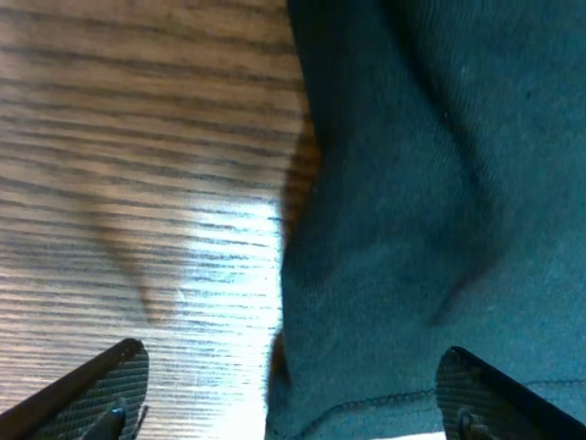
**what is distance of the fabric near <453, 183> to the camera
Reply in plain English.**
3.3 inches.

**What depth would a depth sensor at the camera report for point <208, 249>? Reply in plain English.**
Close to 3.6 inches.

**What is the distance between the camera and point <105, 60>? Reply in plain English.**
About 2.8 inches.

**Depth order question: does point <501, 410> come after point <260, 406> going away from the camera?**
no

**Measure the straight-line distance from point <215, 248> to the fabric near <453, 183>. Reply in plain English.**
Estimated: 2.1 inches.

